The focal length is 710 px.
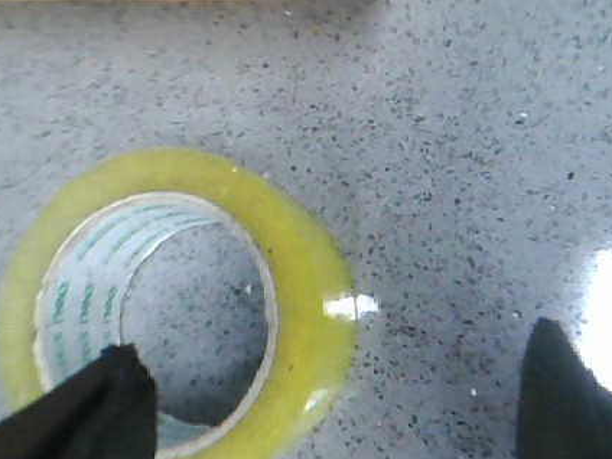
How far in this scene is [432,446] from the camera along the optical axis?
0.789ft

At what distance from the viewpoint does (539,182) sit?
243 mm

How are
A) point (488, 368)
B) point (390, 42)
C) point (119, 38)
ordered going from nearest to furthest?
1. point (488, 368)
2. point (390, 42)
3. point (119, 38)

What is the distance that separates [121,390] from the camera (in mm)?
100

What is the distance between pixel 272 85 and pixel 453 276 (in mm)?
102

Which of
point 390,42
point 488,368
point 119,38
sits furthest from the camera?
point 119,38

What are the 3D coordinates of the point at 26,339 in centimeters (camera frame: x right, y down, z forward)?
(-8.9, 3.6, 23.5)

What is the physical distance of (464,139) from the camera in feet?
0.827

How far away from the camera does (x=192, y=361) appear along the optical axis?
0.270 m

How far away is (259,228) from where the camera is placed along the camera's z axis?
0.218m

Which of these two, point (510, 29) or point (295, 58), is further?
point (295, 58)

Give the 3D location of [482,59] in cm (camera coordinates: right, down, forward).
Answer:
(6.4, -6.1, 25.5)

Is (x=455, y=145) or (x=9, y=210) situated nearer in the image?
(x=455, y=145)

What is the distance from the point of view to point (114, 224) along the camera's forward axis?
0.796 feet

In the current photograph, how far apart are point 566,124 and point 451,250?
5.9 centimetres

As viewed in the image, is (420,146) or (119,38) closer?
(420,146)

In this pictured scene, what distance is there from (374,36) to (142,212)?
108 millimetres

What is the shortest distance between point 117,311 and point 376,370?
0.103 metres

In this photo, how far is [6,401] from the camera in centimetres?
28.9

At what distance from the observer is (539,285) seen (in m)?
0.238

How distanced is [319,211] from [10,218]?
0.131 metres

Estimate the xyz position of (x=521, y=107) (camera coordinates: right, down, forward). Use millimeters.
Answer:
(77, -43, 248)

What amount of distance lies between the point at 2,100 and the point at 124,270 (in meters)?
0.098
